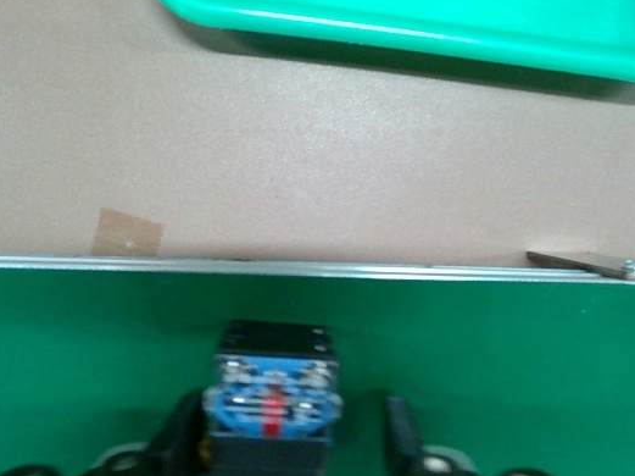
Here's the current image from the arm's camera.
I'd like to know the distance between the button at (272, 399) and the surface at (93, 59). Approx. 17.5 centimetres.
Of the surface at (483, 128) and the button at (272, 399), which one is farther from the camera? The surface at (483, 128).
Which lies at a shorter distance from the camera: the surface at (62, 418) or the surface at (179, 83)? The surface at (62, 418).
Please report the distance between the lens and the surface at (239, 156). Approx. 21.8 centimetres.
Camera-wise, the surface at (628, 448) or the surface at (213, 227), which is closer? The surface at (628, 448).
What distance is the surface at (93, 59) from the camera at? Approx. 21.2 centimetres.
